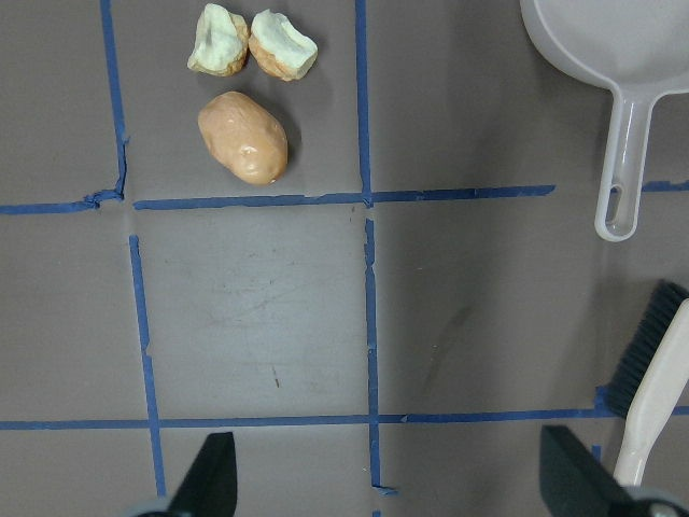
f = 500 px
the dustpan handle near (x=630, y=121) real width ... 3.2 centimetres
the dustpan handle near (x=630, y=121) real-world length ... 12.4 centimetres
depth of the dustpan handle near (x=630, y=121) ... 41.4 centimetres
